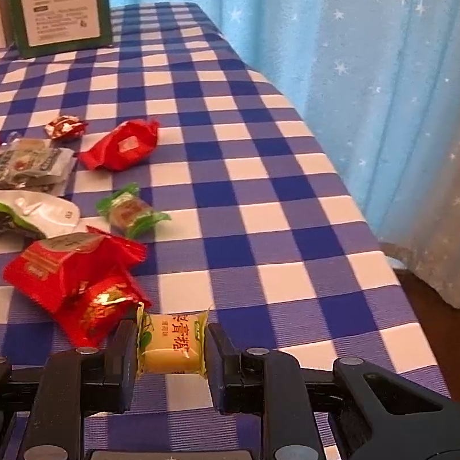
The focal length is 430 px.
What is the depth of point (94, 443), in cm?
16.9
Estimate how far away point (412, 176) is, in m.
0.96
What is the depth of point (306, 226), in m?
0.26
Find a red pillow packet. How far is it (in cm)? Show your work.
Pixel: (131, 139)
Edges: (111, 131), (134, 163)
Size in the image = sqrt((134 - 111)**2 + (163 - 131)**2) = 39 px
True size ~ 2.9 cm
Depth = focal length * true size / size in the image = 430 * 2.9 / 39 = 32.0 cm
